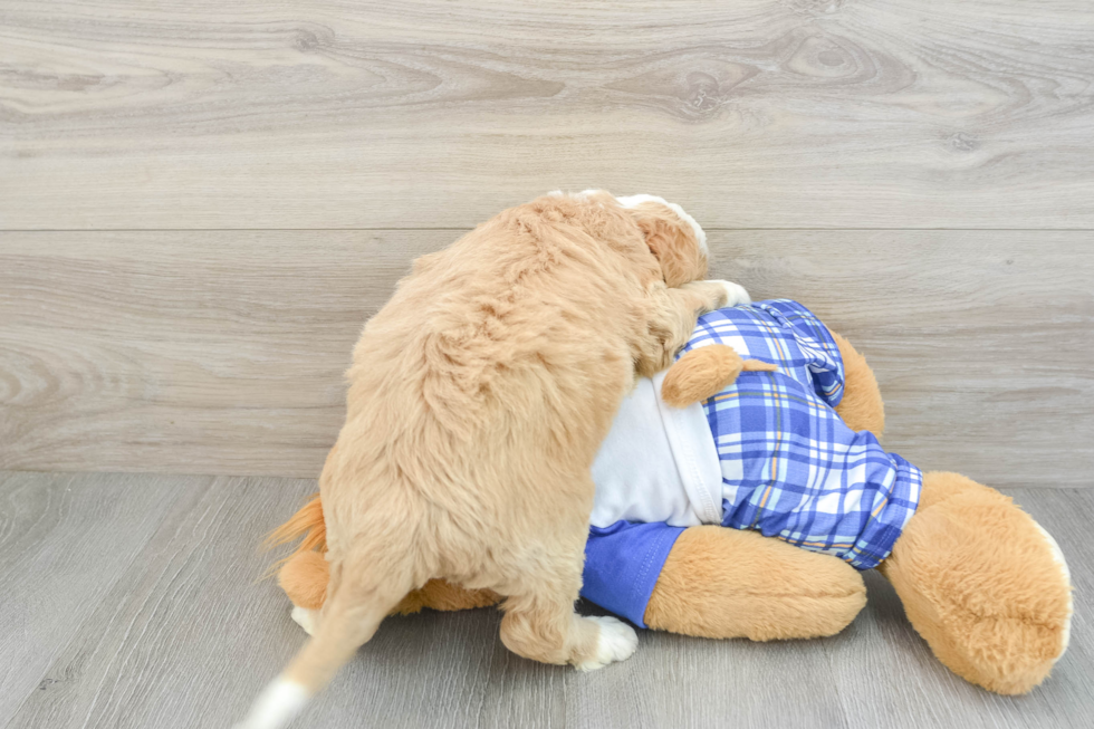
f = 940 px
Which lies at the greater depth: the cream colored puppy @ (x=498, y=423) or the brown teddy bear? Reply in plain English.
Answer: Between the cream colored puppy @ (x=498, y=423) and the brown teddy bear, the object deeper in the scene is the brown teddy bear.
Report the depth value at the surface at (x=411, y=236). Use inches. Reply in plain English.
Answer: The surface at (x=411, y=236) has a depth from the camera of 27.4 inches.
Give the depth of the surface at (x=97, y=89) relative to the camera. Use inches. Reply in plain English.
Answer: Measured from the camera, the surface at (x=97, y=89) is 26.8 inches away.
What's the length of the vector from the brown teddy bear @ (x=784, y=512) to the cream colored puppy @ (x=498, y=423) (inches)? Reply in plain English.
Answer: The Euclidean distance from the brown teddy bear @ (x=784, y=512) to the cream colored puppy @ (x=498, y=423) measures 7.8 inches.
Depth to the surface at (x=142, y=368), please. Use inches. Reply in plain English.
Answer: The range from the camera to the surface at (x=142, y=368) is 30.1 inches.
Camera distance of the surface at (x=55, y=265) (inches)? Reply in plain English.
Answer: The camera is separated from the surface at (x=55, y=265) by 29.0 inches.
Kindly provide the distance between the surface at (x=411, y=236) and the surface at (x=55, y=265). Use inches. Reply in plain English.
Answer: The straight-line distance between the surface at (x=411, y=236) and the surface at (x=55, y=265) is 11.4 inches.
